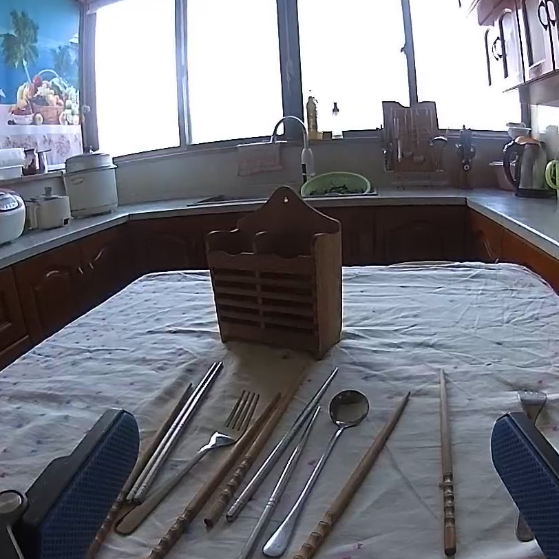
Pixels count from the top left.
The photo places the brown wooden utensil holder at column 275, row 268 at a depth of 47 centimeters.
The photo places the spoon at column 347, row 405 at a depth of 36 centimeters.
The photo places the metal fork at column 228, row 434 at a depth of 34 centimeters.
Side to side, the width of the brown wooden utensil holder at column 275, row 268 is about 16 centimeters.
